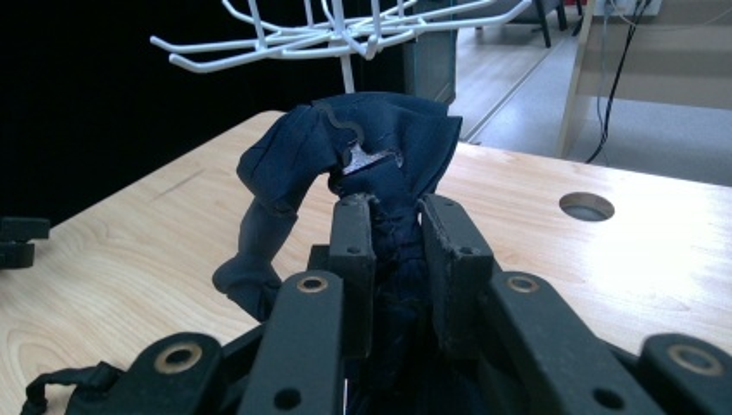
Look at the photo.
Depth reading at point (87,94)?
0.95 m

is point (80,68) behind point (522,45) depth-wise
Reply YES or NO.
NO

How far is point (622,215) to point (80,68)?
1.16 m

